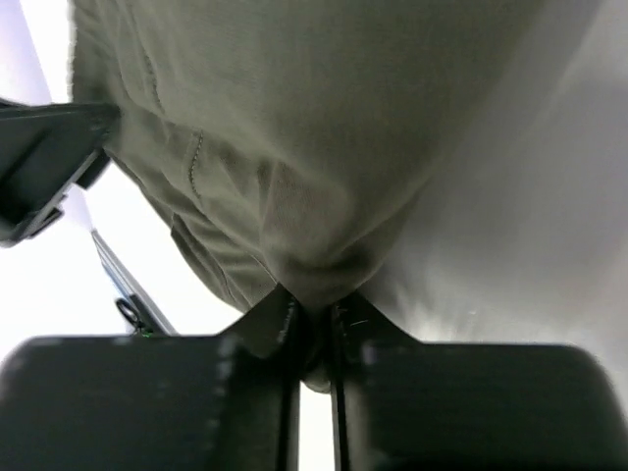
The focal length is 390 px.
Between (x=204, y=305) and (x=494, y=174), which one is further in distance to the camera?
(x=204, y=305)

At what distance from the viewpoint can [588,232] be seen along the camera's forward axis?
92 mm

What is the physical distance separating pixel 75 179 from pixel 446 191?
209 millimetres

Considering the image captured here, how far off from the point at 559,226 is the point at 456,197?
0.094 ft

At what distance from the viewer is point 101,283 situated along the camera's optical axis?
696mm

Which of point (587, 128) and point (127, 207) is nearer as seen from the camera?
point (587, 128)

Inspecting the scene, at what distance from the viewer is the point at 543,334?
0.11 m

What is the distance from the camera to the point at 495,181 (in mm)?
105

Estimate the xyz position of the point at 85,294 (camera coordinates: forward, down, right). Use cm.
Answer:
(68.3, 13.5, -45.4)

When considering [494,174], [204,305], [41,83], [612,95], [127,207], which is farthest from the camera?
[41,83]

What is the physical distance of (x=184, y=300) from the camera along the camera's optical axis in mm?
362

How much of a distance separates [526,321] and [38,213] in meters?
0.24

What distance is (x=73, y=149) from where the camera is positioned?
0.20 metres

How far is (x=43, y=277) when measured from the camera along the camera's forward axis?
61.8 centimetres

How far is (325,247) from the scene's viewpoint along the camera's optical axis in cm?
10.9

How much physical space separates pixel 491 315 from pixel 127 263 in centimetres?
51.5

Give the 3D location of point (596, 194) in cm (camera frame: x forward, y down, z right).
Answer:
(8.9, -0.7, 6.4)

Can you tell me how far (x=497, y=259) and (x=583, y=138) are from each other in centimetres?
4.1

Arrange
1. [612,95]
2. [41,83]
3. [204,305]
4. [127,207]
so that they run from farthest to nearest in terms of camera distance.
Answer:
[41,83], [127,207], [204,305], [612,95]

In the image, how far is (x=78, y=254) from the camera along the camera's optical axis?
647 mm

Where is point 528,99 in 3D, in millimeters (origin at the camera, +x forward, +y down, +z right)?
(92, -30, 50)

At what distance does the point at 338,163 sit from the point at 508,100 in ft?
0.15

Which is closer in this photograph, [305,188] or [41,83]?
[305,188]
